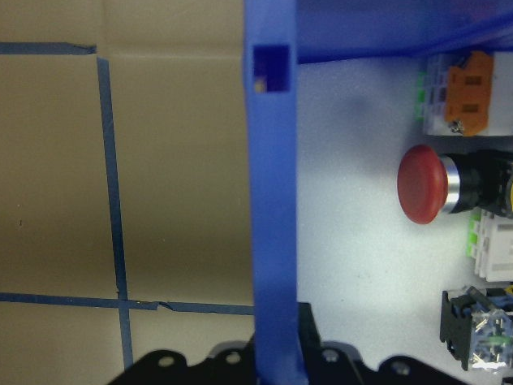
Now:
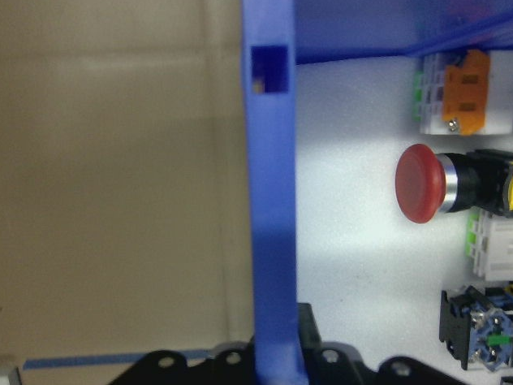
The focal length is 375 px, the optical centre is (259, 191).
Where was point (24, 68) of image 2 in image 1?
out of view
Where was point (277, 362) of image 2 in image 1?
moved
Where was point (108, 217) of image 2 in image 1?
out of view
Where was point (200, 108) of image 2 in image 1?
out of view
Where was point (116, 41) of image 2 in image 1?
out of view
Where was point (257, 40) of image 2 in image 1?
moved
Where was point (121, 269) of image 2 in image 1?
out of view
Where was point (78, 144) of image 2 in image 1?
out of view
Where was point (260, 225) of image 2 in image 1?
moved
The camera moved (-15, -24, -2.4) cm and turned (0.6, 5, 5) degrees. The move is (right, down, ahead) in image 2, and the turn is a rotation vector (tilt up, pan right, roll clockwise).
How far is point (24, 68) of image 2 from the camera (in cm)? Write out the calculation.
Match in image 1: out of view, so can't triangulate
Depth by eye ~ 26.6 cm
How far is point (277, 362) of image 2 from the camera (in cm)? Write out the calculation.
Match in image 1: it moved, so can't triangulate
Depth by eye ~ 9.7 cm
